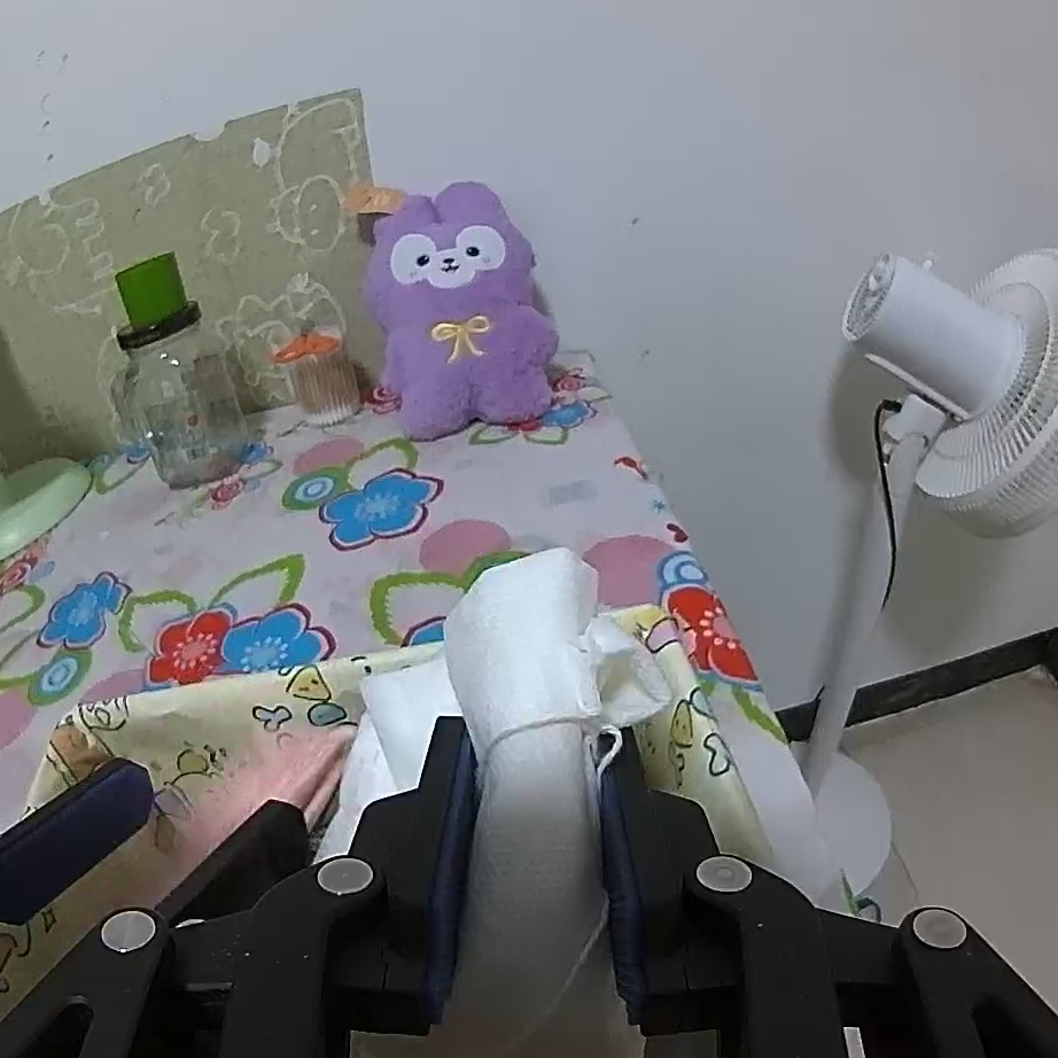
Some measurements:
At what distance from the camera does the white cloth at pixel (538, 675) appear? ~10.5 cm
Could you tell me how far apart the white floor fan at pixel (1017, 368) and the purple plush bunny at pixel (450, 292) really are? ~48.3 cm
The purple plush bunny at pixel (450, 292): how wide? ~12.1 cm
